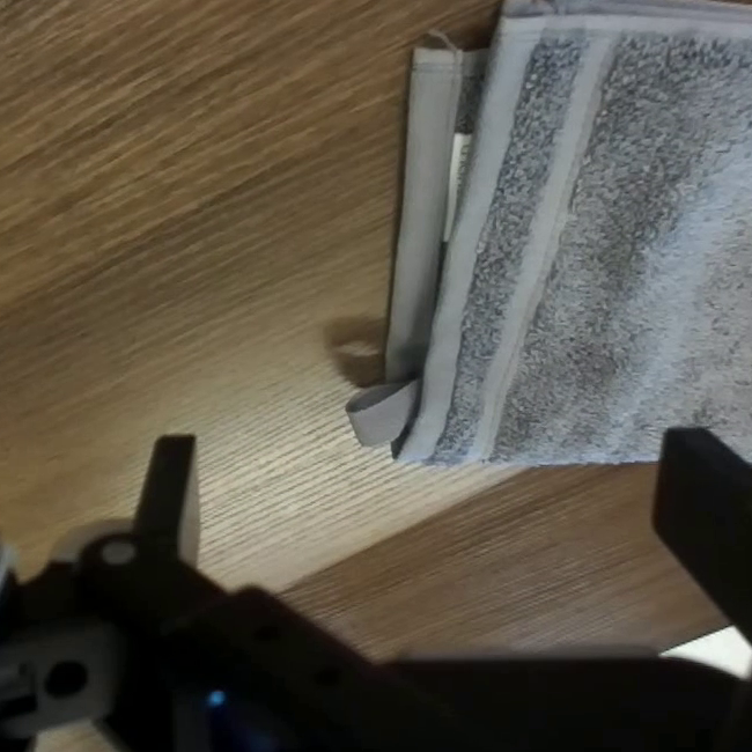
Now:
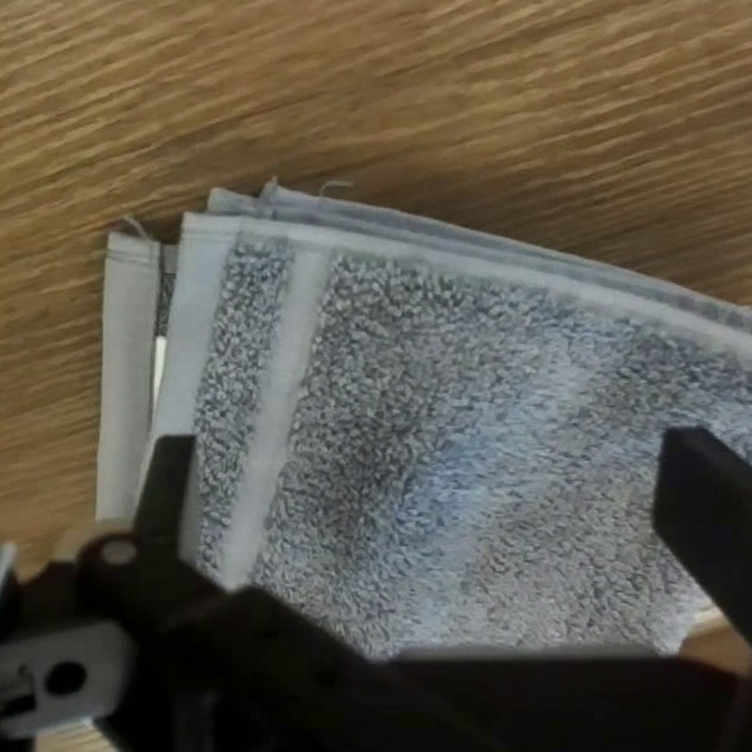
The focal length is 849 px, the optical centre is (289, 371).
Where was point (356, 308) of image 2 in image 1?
[641, 80]
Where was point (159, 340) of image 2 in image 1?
[457, 137]
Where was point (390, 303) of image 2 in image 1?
[670, 71]
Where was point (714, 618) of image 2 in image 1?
out of view
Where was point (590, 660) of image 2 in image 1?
on the gripper
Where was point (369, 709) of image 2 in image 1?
on the gripper
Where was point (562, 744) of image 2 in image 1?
on the gripper
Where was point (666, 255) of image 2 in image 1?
out of view
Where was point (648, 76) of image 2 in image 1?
out of view
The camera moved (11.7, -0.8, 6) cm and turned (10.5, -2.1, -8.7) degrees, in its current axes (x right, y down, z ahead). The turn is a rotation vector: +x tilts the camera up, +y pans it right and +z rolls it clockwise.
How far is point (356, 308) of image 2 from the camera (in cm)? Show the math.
Match in image 1: (641, 80)
Lens distortion: small
With the camera's turn undone = (641, 80) rotated by (-10.5, 2.1, 8.7) degrees = (691, 298)
Disparity in x = 691 − 356 = 335 px
Pixels from centre = 691 − 289 = 402 px
Depth = (focal length × move right − pixels from centre × move ahead) / disparity = (849 × 11.7 − 402 × 6) / 335 = (9933.3 − 2412) / 335 = 7521.3 / 335 = 22.5 cm
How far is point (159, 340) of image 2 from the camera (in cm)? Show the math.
Match in image 1: (457, 137)
Lens distortion: small
With the camera's turn undone = (457, 137) rotated by (-10.5, 2.1, 8.7) degrees = (505, 326)
Disparity in x = 505 − 159 = 346 px
Pixels from centre = 505 − 289 = 216 px
Depth = (focal length × move right − pixels from centre × move ahead) / disparity = (849 × 11.7 − 216 × 6) / 346 = (9933.3 − 1296) / 346 = 8637.3 / 346 = 25.0 cm
